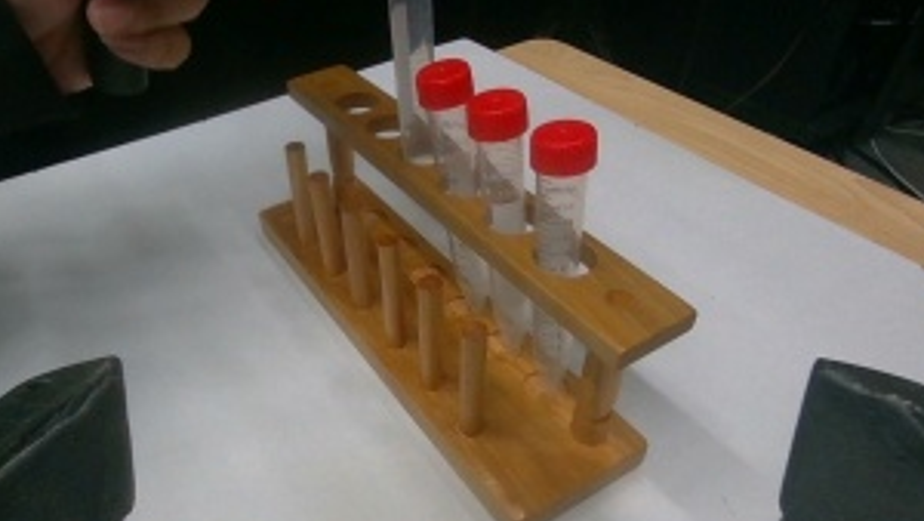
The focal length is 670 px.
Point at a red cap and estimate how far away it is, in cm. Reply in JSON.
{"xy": [562, 155], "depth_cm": 20.7}
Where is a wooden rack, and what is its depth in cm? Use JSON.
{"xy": [534, 442], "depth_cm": 27.0}
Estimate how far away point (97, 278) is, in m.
0.38
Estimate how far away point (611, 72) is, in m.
0.58
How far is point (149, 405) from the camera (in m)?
0.31
